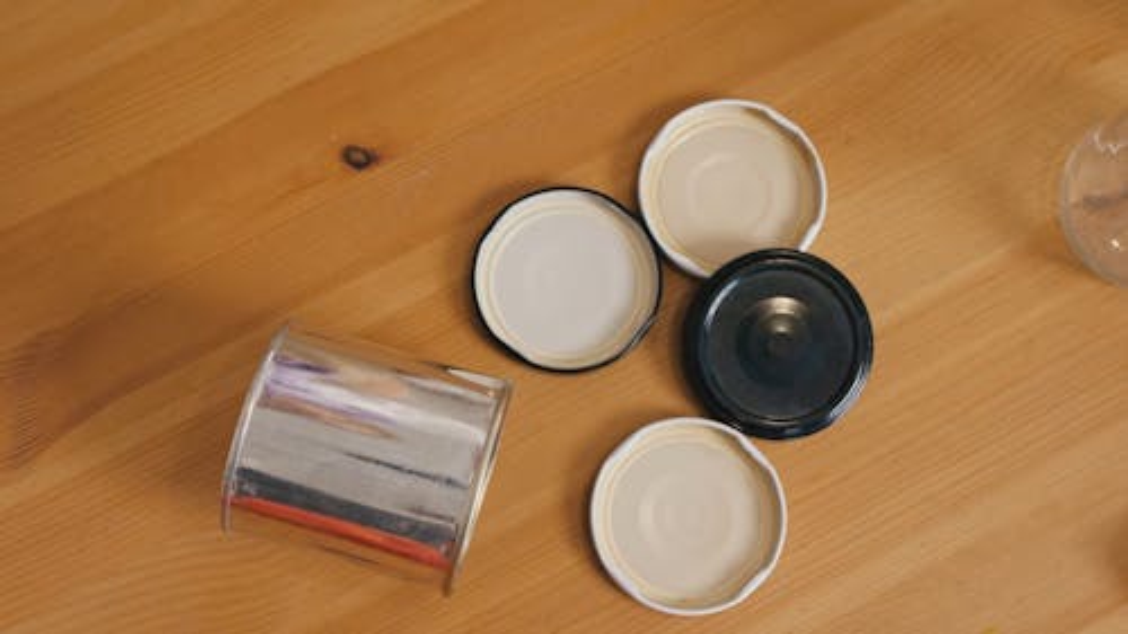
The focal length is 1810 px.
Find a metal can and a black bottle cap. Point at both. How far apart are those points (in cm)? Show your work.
Metal can: pixel (364, 454), depth ≈ 58.3 cm
Black bottle cap: pixel (777, 344), depth ≈ 64.1 cm
Difference across the image ≈ 14.4 cm
Depth difference = 64.1 − 58.3 = 5.8 cm
Total distance = √(difference across the image² + depth difference²) = √(14.4² + 5.8²) = 15.5 cm
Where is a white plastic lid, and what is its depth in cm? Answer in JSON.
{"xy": [689, 517], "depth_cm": 64.0}
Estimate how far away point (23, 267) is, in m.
0.647
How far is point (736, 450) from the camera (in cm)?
64.3
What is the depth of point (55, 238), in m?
0.649
